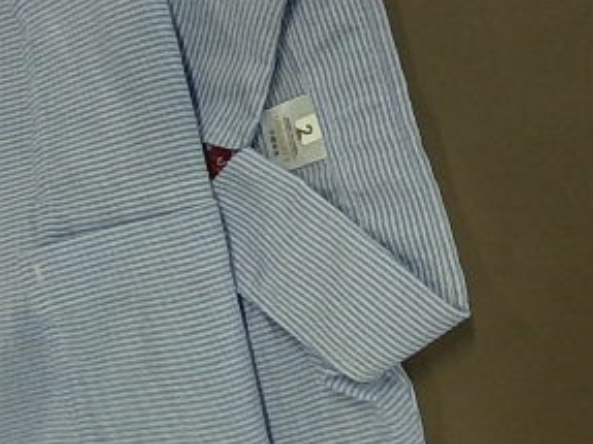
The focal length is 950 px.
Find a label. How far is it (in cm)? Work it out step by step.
Location: (292, 129)
Edges: (280, 105), (300, 165)
Apparent size = √((300 − 280)² + (165 − 105)²) = 63 px
Real size ≈ 2.3 cm
Distance from the camera = focal length × real size / apparent size = 950 × 2.3 / 63 = 34.7 cm
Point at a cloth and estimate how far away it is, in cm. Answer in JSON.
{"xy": [79, 414], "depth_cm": 37.5}
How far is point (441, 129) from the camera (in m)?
0.335
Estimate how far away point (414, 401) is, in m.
0.330
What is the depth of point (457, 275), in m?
0.329
